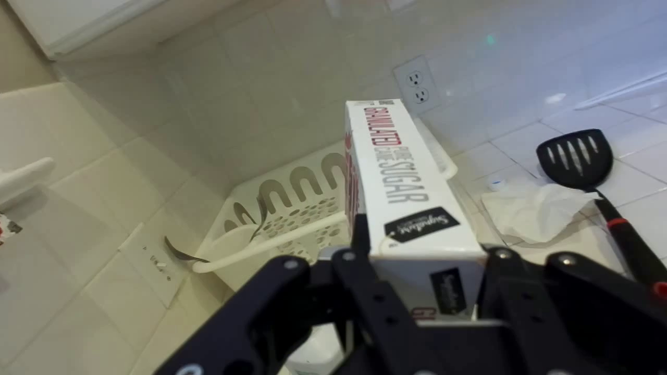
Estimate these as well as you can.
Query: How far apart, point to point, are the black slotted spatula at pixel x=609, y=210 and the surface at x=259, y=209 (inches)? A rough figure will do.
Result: It's about 27 in.
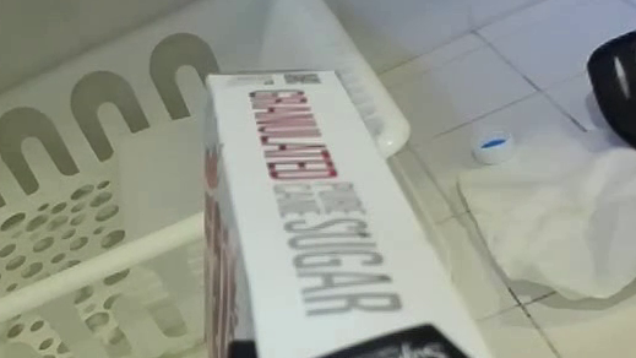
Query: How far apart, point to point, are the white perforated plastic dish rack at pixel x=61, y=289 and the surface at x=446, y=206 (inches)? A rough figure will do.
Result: It's about 12 in.
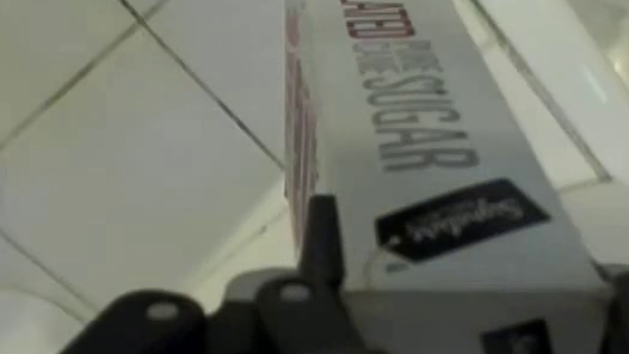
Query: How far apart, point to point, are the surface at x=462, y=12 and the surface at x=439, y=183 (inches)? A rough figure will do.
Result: It's about 10 in.
